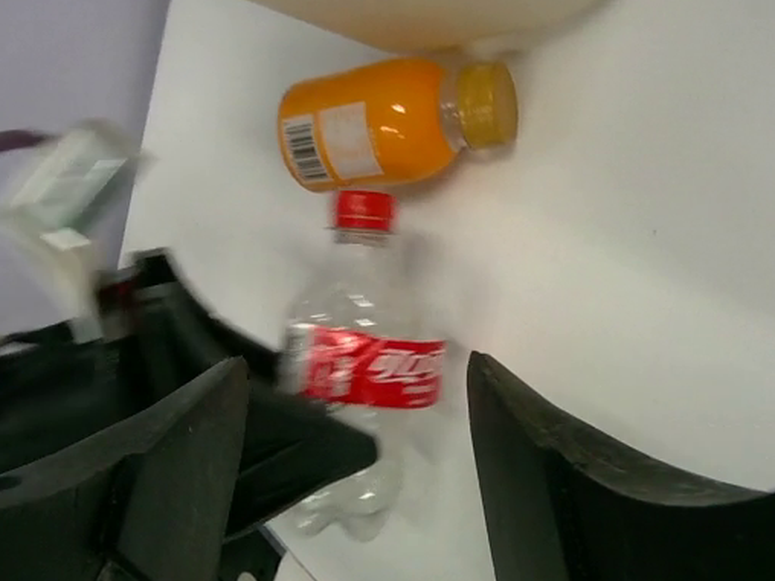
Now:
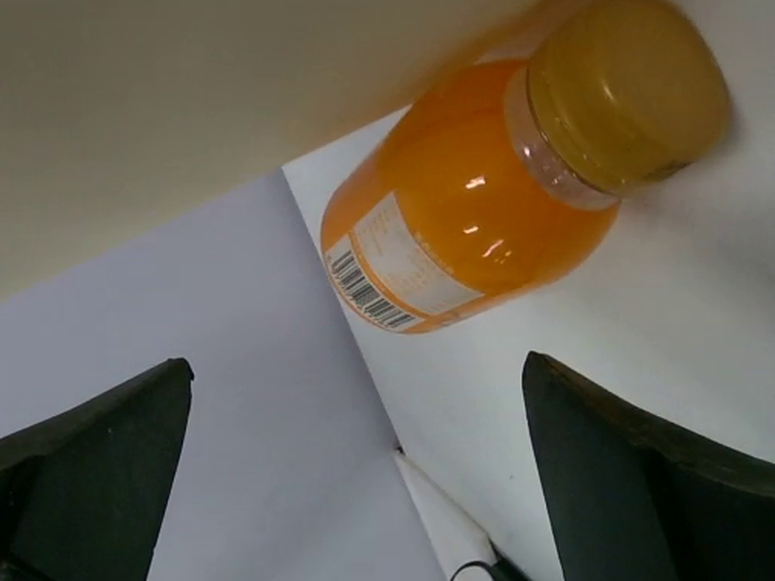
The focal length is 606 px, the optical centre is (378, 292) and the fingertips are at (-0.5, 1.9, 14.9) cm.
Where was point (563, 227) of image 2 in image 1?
[436, 157]
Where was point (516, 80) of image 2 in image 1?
[450, 78]
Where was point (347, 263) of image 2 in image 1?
[302, 130]
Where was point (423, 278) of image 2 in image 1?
[357, 154]
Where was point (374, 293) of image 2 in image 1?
[313, 154]
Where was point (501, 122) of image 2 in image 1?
[436, 92]
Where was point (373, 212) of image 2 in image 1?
[342, 107]
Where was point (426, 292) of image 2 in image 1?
[351, 162]
